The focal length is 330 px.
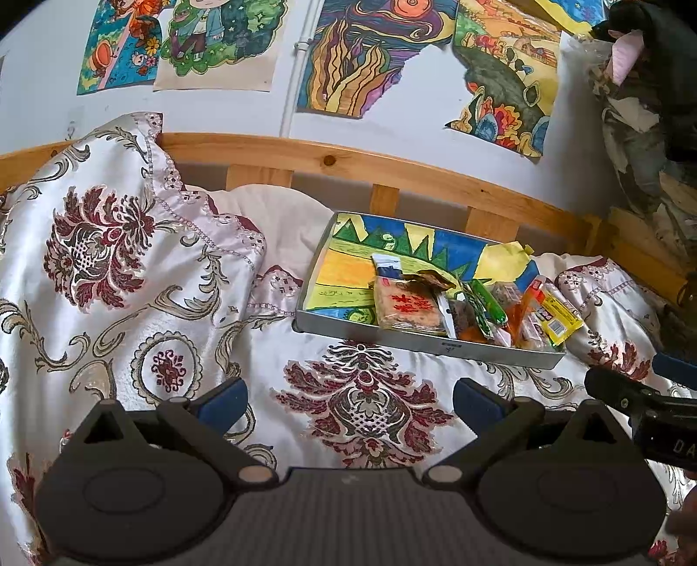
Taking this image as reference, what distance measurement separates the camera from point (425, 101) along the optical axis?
52.7cm

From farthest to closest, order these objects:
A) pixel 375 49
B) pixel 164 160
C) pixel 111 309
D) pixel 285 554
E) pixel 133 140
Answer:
pixel 375 49
pixel 164 160
pixel 133 140
pixel 111 309
pixel 285 554

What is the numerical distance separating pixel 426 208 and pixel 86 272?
545 millimetres

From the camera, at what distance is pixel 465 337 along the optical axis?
370 millimetres

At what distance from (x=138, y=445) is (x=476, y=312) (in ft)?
1.260

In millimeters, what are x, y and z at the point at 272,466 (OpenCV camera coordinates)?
(-58, 121, 213)

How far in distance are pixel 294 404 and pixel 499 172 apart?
610 mm

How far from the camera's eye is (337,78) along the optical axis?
0.497 meters

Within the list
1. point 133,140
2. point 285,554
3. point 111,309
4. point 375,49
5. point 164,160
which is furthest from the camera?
point 375,49

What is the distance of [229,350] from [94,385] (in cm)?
14.0

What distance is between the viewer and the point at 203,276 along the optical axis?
1.098 feet

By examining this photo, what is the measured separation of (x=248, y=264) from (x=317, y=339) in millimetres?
130

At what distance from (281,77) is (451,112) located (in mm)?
337

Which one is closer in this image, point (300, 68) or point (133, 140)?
point (133, 140)

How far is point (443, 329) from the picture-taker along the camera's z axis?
363mm

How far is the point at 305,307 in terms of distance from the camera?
1.334 feet

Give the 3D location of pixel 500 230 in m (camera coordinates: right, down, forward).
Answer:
(0.298, -0.144, 0.584)

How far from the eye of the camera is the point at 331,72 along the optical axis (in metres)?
0.491

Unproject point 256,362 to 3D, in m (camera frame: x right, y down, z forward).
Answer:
(-0.094, 0.060, 0.309)

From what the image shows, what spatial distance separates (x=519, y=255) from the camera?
1.702 ft

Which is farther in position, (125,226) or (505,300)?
(505,300)

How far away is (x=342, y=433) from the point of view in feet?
0.837

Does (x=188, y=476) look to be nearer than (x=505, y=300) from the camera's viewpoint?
Yes
